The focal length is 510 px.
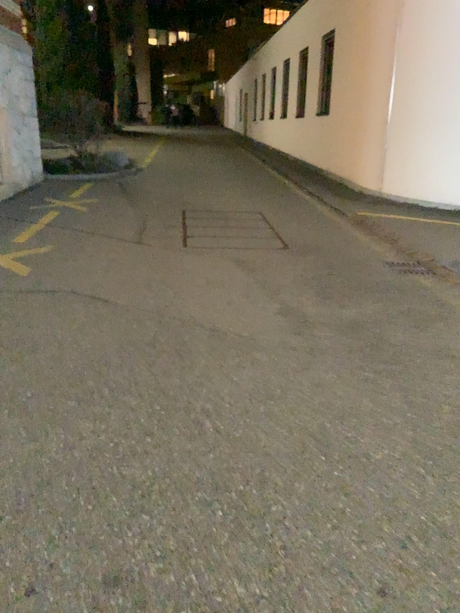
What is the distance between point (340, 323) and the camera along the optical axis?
3682 millimetres

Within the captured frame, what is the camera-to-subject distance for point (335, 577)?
1675 millimetres

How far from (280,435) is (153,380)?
0.79 meters

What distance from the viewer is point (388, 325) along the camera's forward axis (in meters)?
3.67

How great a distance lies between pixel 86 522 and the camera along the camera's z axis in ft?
6.03

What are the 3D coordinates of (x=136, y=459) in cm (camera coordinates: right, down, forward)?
(-39, 68, 218)

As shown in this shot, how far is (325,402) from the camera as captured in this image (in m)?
2.68

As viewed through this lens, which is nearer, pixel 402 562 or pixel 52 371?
pixel 402 562

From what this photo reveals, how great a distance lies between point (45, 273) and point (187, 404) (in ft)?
7.71

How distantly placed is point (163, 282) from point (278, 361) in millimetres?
1587

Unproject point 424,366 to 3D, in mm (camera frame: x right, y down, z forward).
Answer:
(1173, 401, 3094)

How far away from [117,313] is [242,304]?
95cm

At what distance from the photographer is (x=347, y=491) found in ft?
6.76

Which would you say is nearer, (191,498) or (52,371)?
(191,498)

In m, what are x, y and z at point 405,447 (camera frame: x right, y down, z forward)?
(0.80, 0.67, 2.34)

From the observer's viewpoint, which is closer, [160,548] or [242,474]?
[160,548]

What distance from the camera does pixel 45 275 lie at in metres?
4.32

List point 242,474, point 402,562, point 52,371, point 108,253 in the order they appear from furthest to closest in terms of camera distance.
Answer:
point 108,253 > point 52,371 > point 242,474 > point 402,562

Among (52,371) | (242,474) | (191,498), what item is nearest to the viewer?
(191,498)

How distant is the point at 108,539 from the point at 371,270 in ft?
12.6

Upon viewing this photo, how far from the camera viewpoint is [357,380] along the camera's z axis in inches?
114

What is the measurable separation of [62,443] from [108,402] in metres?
0.36

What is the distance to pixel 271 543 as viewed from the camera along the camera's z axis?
1791 mm
